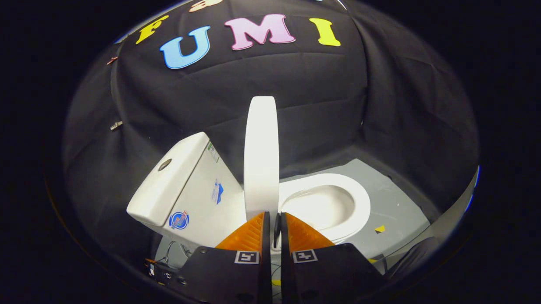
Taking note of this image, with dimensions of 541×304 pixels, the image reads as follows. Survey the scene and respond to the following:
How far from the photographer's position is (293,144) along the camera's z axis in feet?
3.291

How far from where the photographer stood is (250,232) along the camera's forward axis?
0.324 ft

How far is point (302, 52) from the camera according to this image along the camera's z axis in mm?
589

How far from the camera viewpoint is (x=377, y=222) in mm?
546

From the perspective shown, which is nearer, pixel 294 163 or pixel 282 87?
pixel 282 87

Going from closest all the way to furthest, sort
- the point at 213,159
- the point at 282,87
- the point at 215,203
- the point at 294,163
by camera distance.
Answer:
the point at 215,203, the point at 213,159, the point at 282,87, the point at 294,163

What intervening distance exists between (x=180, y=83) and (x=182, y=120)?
271mm

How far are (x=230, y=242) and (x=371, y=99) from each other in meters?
1.145

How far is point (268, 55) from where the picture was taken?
0.591m

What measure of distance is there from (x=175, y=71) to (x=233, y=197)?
840 mm

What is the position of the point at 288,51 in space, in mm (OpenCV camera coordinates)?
(94, -640, 584)

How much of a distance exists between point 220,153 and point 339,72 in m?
1.023

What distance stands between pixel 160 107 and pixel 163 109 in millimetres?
35

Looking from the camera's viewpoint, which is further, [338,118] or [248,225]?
[338,118]

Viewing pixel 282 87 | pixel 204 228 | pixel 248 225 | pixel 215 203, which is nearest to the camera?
pixel 248 225

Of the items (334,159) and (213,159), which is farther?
(334,159)

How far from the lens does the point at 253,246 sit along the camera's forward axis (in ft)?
0.259

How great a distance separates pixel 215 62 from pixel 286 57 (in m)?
0.394

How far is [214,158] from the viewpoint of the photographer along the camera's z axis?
0.473 meters

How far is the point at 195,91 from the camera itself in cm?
65.0

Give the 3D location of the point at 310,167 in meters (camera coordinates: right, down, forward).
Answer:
(0.341, 0.150, 1.178)

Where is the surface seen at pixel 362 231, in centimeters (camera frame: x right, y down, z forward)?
(52.9, 53.0, 54.7)

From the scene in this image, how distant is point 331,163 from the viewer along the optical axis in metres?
1.158
